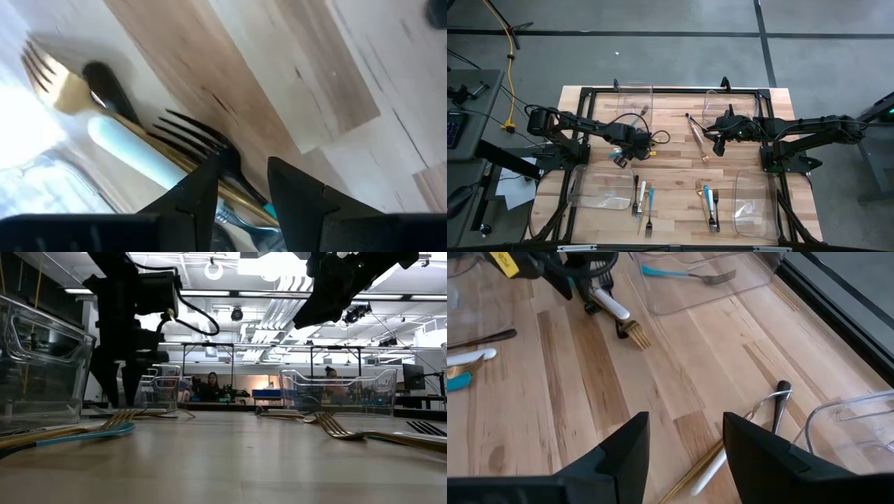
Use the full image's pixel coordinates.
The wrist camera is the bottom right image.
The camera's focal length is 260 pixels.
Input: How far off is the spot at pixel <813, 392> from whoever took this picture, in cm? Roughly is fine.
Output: 33 cm
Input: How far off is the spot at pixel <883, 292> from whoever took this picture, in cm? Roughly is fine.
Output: 175 cm
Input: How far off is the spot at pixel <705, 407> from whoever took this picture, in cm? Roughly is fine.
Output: 31 cm
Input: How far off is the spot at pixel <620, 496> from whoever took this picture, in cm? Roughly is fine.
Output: 6 cm
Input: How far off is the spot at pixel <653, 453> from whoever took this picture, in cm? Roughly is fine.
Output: 28 cm
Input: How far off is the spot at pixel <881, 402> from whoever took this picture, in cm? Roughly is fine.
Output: 32 cm
